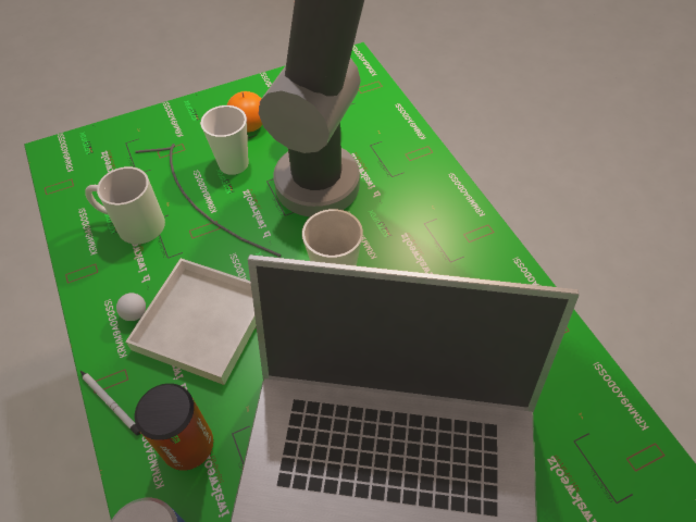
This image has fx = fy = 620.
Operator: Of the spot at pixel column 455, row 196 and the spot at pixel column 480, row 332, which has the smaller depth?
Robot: The spot at pixel column 480, row 332
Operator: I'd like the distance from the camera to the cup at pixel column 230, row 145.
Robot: 985 mm
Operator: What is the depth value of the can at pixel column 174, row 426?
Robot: 673 mm
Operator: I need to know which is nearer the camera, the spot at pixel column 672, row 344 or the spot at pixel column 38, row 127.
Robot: The spot at pixel column 672, row 344
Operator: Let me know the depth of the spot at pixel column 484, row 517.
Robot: 719 mm
